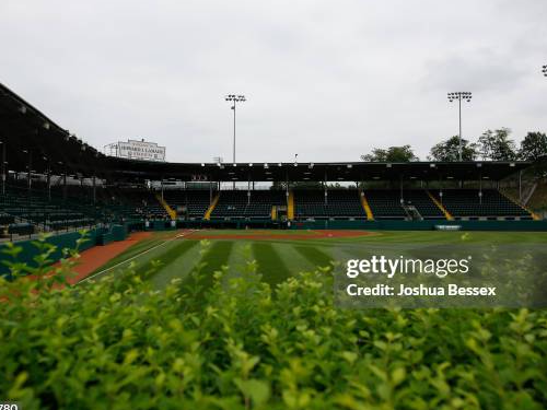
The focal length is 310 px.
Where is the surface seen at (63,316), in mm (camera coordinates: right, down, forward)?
(-1551, 826, 2293)

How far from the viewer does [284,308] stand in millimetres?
3130

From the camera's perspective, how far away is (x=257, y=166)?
4756cm

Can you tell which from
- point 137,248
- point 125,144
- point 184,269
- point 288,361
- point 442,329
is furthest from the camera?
point 125,144

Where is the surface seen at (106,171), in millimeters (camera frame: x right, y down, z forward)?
(-24972, -5073, 46095)

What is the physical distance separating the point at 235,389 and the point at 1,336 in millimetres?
1509

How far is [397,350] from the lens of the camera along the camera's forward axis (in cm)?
218

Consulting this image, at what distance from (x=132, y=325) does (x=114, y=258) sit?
1609 cm

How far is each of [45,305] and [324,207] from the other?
4902cm

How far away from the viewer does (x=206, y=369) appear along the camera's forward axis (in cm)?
232

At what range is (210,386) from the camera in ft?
7.13

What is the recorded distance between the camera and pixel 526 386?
89.8 inches

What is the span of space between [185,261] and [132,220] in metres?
28.6

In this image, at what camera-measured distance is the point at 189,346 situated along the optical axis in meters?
2.25

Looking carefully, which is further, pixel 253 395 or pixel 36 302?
pixel 36 302

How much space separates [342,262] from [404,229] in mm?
42984

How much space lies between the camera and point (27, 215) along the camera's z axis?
16.4 meters

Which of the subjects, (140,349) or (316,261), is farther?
(316,261)

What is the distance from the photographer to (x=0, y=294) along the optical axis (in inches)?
98.0

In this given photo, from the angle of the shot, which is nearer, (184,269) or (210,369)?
(210,369)

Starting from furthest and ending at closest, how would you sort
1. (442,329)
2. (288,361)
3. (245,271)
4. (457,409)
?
(245,271)
(442,329)
(288,361)
(457,409)

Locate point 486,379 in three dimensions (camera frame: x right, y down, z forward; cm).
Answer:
(134, 110, 196)

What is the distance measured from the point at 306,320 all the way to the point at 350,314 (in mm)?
408
